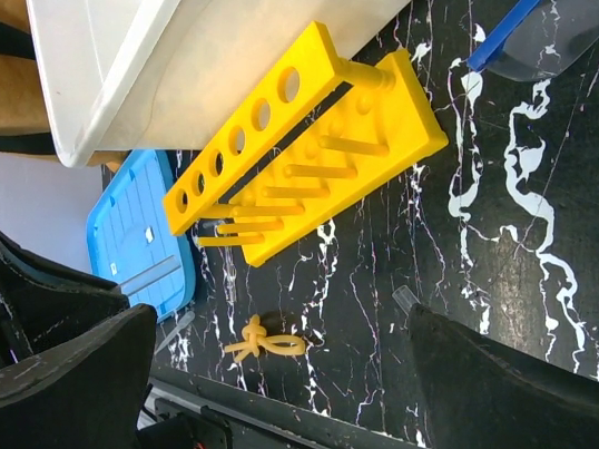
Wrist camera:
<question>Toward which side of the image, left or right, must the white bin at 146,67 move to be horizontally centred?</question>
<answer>Right.</answer>
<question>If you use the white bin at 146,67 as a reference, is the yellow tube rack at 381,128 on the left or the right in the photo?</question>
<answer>Right.</answer>
